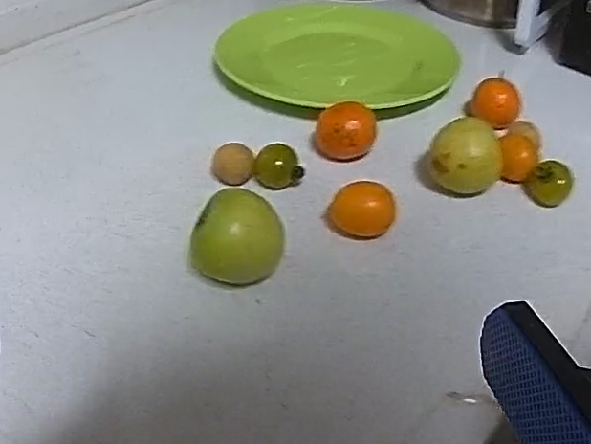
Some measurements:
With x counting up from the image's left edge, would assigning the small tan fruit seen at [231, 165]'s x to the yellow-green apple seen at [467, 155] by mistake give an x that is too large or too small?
too small
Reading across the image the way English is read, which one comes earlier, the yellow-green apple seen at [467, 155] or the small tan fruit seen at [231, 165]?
the small tan fruit
